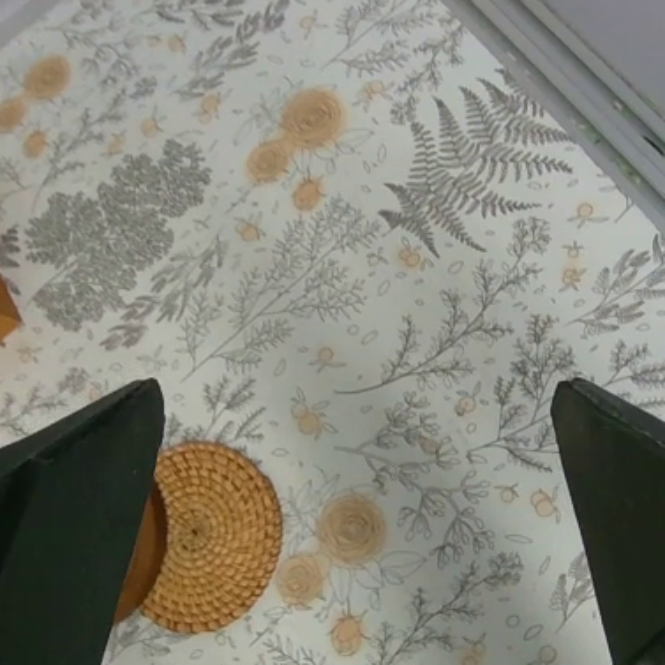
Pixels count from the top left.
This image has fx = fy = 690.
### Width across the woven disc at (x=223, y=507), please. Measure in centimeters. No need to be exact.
7

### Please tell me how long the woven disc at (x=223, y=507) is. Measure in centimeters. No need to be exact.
10

